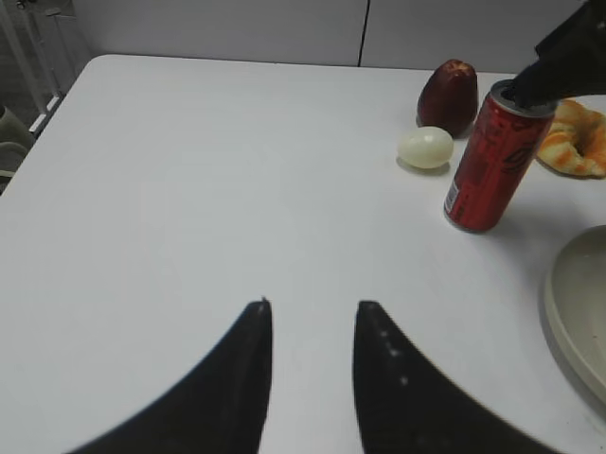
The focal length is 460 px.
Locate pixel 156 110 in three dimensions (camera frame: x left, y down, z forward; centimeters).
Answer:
(17.6, -12.2, 56.2)

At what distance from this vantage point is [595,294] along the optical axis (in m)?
0.386

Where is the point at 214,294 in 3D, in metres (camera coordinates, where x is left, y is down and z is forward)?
(0.073, 0.068, 0.382)

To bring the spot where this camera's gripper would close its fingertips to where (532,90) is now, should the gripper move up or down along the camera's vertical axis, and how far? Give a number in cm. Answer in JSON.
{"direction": "up", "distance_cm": 12.0}

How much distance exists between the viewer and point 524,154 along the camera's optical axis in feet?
1.210

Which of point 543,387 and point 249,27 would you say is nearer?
point 543,387

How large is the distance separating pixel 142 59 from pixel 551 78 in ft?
1.735

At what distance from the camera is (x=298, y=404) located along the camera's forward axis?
1.062 feet

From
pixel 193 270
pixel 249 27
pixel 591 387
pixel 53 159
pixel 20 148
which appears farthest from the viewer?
pixel 20 148

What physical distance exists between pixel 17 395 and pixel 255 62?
493mm

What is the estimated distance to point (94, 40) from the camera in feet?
2.135

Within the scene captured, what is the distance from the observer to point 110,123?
54.0cm

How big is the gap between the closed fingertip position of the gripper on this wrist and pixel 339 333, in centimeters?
24.9

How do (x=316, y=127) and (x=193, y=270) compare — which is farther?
(x=316, y=127)

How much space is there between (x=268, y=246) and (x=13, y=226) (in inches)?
9.17

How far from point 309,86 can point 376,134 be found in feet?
0.425

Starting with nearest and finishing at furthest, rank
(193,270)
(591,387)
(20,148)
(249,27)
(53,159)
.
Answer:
1. (591,387)
2. (193,270)
3. (53,159)
4. (249,27)
5. (20,148)

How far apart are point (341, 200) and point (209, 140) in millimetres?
169

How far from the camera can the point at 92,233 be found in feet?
1.390

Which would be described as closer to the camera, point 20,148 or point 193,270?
point 193,270

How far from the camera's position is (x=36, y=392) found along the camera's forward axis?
0.327 metres

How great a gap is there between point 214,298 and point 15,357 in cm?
14.7

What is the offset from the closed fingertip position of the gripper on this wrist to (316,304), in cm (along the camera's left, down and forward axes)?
(-0.8, 4.0, 25.7)

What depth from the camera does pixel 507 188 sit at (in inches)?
15.57

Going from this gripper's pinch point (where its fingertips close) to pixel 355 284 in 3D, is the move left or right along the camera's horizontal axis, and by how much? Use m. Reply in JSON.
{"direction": "right", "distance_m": 0.042}

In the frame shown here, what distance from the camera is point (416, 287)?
393 mm

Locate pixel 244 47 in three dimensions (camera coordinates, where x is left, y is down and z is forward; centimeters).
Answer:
(8.1, -22.8, 65.0)
